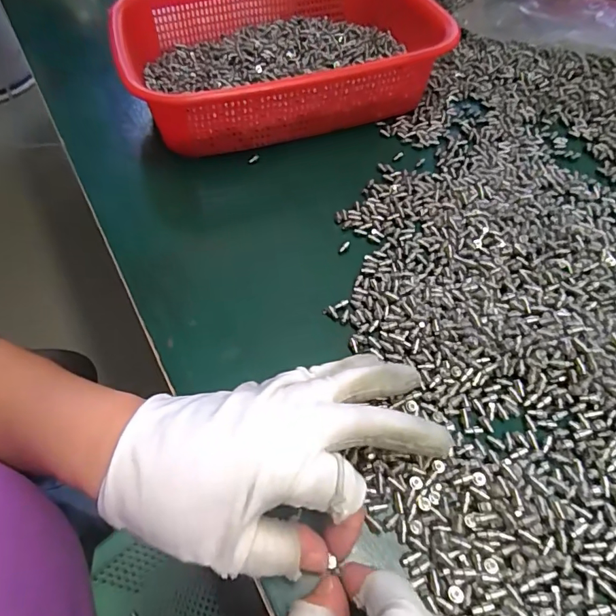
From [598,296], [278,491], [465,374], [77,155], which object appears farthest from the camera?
[77,155]

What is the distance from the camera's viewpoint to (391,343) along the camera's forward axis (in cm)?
29.2

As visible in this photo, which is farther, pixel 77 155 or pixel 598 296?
pixel 77 155

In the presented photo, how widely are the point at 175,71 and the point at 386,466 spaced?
40.0 centimetres

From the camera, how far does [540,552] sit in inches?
9.13

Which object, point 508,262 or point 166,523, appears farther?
point 508,262

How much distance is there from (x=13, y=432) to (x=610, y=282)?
1.227 feet

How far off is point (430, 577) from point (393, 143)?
0.323 metres

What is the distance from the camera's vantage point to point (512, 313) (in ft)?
0.986

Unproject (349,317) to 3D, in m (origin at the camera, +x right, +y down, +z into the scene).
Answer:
(0.026, 0.005, 0.302)

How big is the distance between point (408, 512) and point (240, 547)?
0.280ft

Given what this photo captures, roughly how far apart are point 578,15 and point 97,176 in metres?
0.493

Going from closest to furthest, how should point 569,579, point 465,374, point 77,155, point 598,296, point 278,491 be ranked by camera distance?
point 278,491
point 569,579
point 465,374
point 598,296
point 77,155

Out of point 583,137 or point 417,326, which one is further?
point 583,137

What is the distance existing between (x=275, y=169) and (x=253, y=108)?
5.8cm

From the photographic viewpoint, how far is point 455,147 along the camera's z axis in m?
0.398

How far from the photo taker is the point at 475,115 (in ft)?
1.392

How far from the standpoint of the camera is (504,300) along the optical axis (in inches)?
12.14

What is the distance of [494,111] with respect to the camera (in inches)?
16.87

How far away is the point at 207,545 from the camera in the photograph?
203 mm

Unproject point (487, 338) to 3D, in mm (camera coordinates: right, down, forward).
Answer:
(106, 17, 284)

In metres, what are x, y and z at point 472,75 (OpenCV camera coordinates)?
(0.163, -0.233, 0.448)

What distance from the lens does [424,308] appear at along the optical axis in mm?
299
